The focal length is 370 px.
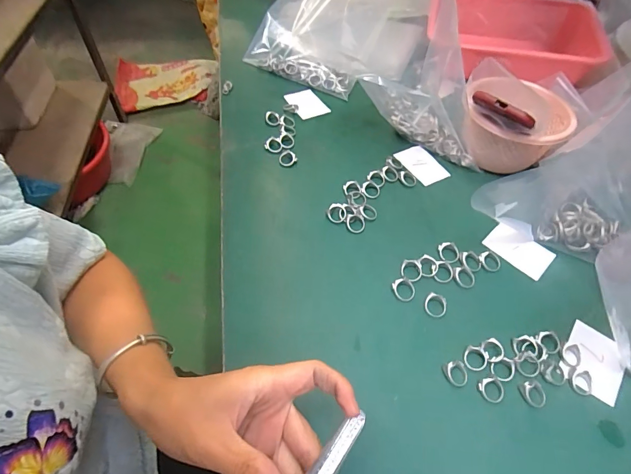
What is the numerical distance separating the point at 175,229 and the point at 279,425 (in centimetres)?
124.3

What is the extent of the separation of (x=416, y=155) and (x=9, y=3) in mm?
1390

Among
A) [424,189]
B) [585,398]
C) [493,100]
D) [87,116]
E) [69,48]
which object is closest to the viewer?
[585,398]

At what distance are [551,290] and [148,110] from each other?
1861 mm

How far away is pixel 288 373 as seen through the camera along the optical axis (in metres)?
0.233

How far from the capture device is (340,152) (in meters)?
0.565

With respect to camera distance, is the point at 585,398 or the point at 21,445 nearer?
the point at 21,445

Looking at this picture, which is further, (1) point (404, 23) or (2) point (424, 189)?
(1) point (404, 23)

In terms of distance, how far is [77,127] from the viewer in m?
1.350

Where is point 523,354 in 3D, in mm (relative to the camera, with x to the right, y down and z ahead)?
(212, 120, 382)

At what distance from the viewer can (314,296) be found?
41.2 cm

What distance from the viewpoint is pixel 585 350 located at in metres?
0.396

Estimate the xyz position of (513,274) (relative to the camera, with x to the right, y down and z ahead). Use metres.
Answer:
(0.240, 0.046, 0.453)

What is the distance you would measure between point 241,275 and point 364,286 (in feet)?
0.457

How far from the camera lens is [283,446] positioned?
23.3cm

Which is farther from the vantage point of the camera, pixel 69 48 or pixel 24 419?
pixel 69 48

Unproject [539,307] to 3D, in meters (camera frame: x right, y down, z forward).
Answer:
(0.251, 0.079, 0.421)

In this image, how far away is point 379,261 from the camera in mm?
440

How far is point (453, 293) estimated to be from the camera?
1.409ft

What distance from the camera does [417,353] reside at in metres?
0.378

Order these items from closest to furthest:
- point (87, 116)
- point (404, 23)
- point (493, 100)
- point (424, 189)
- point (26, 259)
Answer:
point (26, 259)
point (493, 100)
point (424, 189)
point (404, 23)
point (87, 116)

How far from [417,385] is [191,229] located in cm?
116.4
